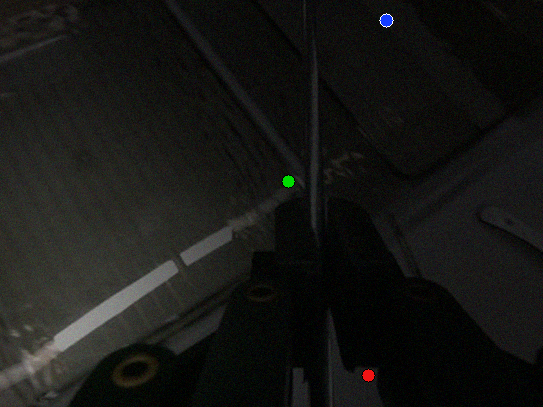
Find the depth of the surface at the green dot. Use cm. around 19.1 cm
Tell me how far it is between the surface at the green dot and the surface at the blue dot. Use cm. around 22.8 cm
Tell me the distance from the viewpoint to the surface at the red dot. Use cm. around 22.6 cm
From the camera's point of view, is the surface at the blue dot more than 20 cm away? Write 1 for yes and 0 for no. 1
